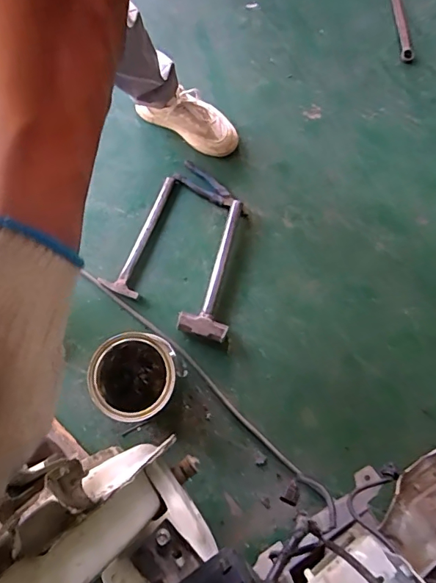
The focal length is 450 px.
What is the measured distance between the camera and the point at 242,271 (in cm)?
103.2

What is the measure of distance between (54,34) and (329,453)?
921mm

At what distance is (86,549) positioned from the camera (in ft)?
1.080

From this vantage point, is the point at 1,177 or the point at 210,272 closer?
the point at 1,177

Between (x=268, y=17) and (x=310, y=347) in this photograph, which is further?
(x=268, y=17)

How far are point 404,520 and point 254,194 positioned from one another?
2.372 feet

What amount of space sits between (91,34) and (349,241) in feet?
2.955

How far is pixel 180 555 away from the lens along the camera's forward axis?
39.9cm

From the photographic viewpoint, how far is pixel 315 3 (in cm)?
111.8

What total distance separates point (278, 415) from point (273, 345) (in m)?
0.148

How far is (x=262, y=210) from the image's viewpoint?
1064mm

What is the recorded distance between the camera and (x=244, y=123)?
1.112 metres

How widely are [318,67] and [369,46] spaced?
13.9 centimetres

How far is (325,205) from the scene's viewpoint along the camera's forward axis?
105.8 centimetres

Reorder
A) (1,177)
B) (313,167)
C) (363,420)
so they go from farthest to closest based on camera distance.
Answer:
(313,167), (363,420), (1,177)

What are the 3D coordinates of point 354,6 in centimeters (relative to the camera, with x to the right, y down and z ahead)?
(35.0, -73.2, 114.1)

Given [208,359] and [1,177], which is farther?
[208,359]

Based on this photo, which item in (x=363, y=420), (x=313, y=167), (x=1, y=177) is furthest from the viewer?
(x=313, y=167)

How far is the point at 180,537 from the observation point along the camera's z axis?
40.1 centimetres

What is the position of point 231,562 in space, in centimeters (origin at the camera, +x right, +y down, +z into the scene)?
(0.9, 18.2, 30.5)

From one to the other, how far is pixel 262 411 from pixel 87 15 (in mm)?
862

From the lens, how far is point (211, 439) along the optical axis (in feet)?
3.210

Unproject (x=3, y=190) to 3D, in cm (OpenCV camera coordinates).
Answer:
(-9.0, -4.2, 18.6)
